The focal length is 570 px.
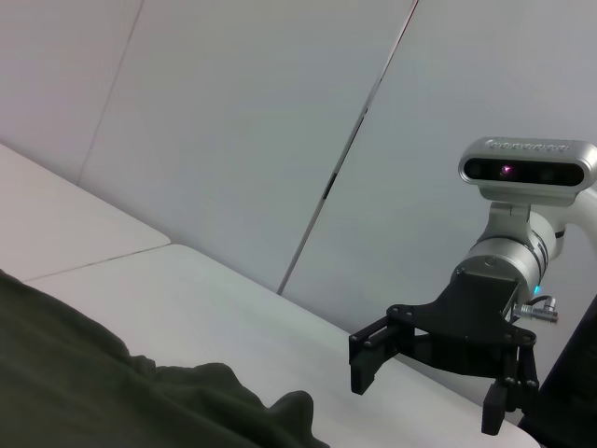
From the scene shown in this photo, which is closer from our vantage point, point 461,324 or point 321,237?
point 461,324

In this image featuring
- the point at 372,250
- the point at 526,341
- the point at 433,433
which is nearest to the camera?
the point at 526,341

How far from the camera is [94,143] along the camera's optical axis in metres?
0.89

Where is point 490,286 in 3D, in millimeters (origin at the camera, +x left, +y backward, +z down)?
(-149, -432, 45)

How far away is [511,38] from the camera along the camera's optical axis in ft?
2.36

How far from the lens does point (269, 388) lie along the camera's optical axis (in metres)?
0.56

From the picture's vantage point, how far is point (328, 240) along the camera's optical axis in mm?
812

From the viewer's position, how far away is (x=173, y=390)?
0.46m

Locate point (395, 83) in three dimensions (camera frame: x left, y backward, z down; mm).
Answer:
(-139, -763, -192)

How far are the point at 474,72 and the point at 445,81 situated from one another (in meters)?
0.04

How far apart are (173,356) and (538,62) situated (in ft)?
1.84

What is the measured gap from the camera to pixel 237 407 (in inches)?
18.33

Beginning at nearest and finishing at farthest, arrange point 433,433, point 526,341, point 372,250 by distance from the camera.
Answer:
point 526,341 → point 433,433 → point 372,250

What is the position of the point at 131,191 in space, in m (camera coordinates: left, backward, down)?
(0.250, -0.885, -0.055)

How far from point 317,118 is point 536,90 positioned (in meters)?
0.28

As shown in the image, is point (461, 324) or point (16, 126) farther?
point (16, 126)

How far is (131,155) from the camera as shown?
0.88 metres

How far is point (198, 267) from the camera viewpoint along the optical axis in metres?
0.79

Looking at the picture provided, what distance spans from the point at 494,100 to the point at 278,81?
11.45 inches

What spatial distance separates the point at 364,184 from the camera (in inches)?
31.08

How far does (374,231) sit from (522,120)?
0.24m

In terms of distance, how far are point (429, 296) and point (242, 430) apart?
0.41 m

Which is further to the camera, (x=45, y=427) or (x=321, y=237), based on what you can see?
(x=321, y=237)
